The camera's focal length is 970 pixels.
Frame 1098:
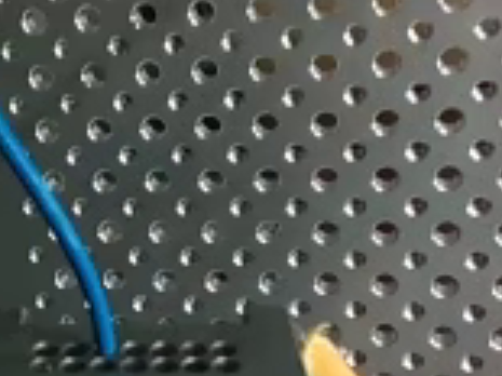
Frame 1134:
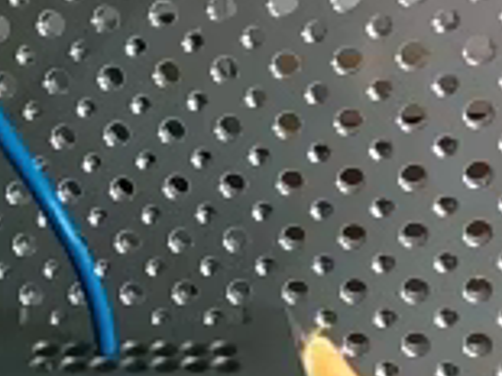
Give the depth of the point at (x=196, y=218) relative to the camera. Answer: 34.8 centimetres
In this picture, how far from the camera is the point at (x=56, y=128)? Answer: 34.6 centimetres
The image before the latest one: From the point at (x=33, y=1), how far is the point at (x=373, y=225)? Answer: 14.2 centimetres
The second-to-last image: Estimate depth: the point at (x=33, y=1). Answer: 33.7 centimetres
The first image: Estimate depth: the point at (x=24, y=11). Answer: 33.9 centimetres
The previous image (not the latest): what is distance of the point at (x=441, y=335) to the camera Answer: 36.6 centimetres
